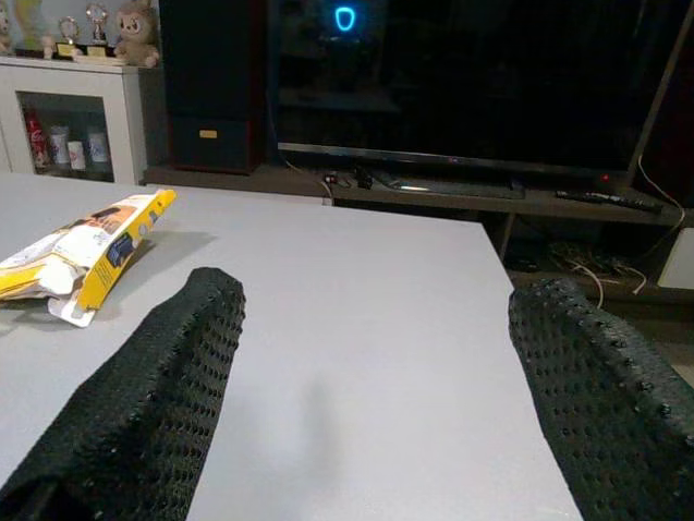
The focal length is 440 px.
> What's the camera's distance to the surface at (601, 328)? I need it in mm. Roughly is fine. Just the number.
75
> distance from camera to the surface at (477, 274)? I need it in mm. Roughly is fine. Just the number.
553
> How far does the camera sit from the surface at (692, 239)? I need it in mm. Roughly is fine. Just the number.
1357
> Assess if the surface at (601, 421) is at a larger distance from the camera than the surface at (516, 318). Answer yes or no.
No
